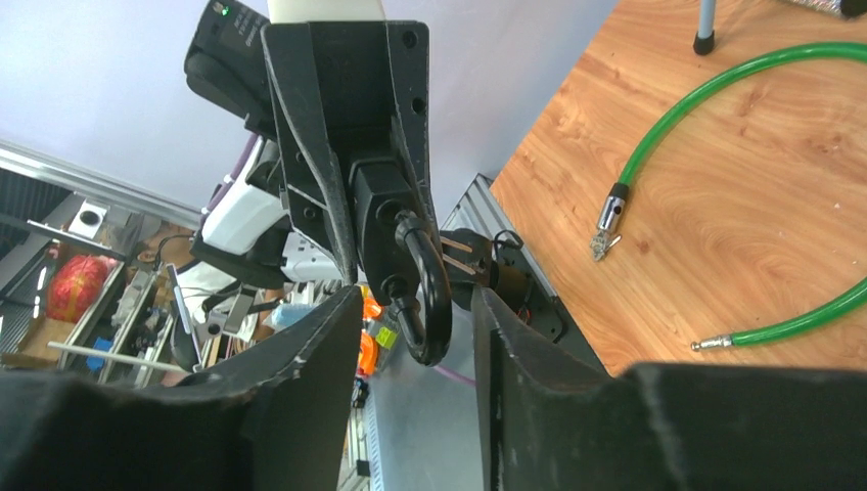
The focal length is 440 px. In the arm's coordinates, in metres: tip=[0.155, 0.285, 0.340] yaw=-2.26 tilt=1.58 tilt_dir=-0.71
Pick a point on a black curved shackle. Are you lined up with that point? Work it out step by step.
Black curved shackle: pixel (428, 335)
Going straight down, the gripper lands at: (836, 453)
Gap right in the image ≈ -0.002 m
Gap up in the image ≈ -0.012 m, after correcting for the viewing angle (in raw pixels, the point is above the landing spot)
Image right, in the arm's axes = (cos(yaw), sin(yaw)) = (cos(-2.26), sin(-2.26)) = (-0.636, -0.772)
Image up, in the arm's axes = (-sin(yaw), cos(yaw)) = (0.772, -0.636)
Move = gap right × image right + gap up × image up = -0.002 × (-0.636, -0.772) + (-0.012) × (0.772, -0.636) = (-0.008, 0.009) m
Goal = tip + move = (0.155, 0.285) + (-0.008, 0.009) = (0.147, 0.294) m
Length of the move = √((-0.008)² + 0.009²) = 0.012 m
Lined up (within 0.02 m)? 0.012 < 0.02, so yes
